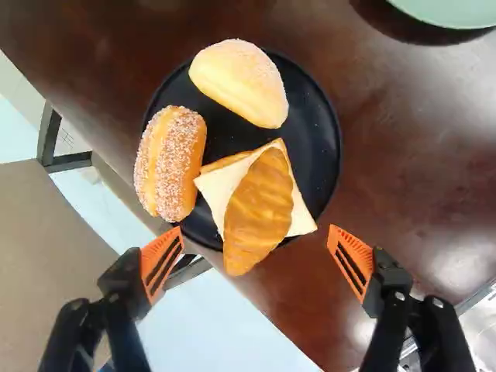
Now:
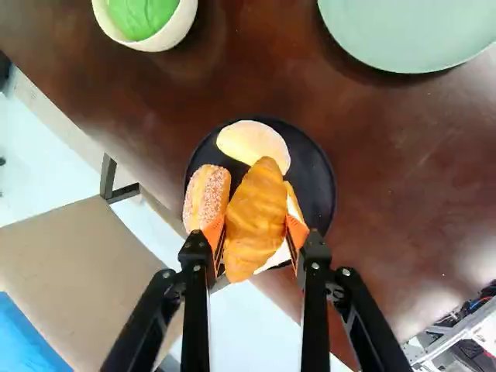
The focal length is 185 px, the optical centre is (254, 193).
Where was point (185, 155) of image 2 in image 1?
[148, 98]
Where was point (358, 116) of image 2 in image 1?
[376, 71]
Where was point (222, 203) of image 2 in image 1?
[193, 160]
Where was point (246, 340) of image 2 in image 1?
[207, 340]
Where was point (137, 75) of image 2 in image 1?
out of view
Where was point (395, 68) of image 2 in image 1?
[425, 16]
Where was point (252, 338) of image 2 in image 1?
[213, 338]
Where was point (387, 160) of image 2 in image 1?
[402, 129]
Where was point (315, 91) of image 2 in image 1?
[329, 31]
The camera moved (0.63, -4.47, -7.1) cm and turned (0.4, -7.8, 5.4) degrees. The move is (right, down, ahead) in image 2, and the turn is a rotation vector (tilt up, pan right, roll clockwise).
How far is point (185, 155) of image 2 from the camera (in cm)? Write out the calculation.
Match in image 1: (148, 98)
Lens distortion: small
Corrected for the turn = (148, 98) rotated by (-0.4, 7.8, -5.4) degrees = (172, 114)
Shift in y = 114 − 155 = -41 px
Pixels from centre = 114 − 193 = -79 px
Depth = (focal length × move down − pixels from centre × move ahead) / shift = (185 × (-4.47) − (-79) × (-7.1)) / (-41) = (-826.95 − 560.9) / (-41) = -1387.85 / (-41) = 33.8 cm
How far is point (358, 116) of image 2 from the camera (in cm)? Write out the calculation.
Match in image 1: (376, 71)
Lens distortion: small
Corrected for the turn = (376, 71) rotated by (-0.4, 7.8, -5.4) degrees = (401, 47)
Shift in y = 47 − 116 = -69 px
Pixels from centre = 47 − 193 = -146 px
Depth = (focal length × move down − pixels from centre × move ahead) / shift = (185 × (-4.47) − (-146) × (-7.1)) / (-69) = (-826.95 − 1036.6) / (-69) = -1863.55 / (-69) = 27.0 cm
